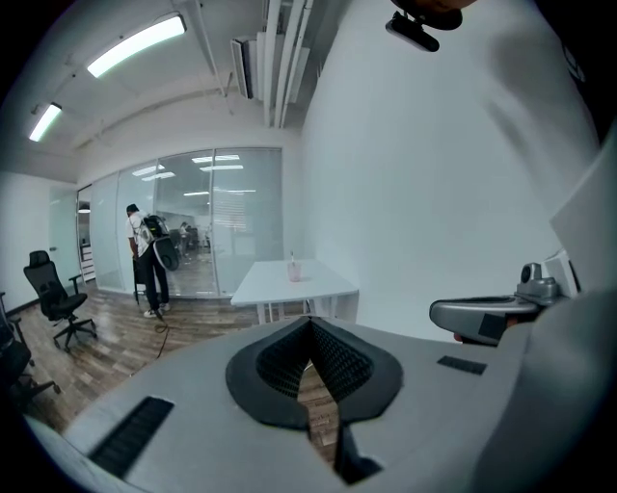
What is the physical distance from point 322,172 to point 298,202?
1032mm

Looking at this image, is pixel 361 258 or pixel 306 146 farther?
pixel 306 146

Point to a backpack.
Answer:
[155,227]

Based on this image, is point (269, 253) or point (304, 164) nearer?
point (304, 164)

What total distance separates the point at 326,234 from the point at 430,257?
881mm

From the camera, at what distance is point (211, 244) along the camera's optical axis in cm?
197.2

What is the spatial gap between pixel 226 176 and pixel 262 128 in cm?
98.7

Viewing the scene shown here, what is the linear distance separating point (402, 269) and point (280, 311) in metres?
0.616

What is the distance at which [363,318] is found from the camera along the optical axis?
659 millimetres

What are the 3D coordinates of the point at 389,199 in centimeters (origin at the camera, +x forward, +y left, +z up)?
(48.1, -29.3, 16.9)

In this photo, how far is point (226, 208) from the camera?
1.975 meters

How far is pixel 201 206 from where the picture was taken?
187.4 centimetres

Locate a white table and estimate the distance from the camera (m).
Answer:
[260,287], 0.730 m

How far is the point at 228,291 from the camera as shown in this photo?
211.5 cm

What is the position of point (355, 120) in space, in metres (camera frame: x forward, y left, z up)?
(0.614, -0.241, 0.666)

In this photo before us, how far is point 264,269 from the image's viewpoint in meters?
1.088

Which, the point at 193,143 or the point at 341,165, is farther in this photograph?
the point at 193,143

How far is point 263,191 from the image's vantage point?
207.4cm

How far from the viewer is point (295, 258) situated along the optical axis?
227.0 centimetres

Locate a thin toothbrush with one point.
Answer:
[292,260]
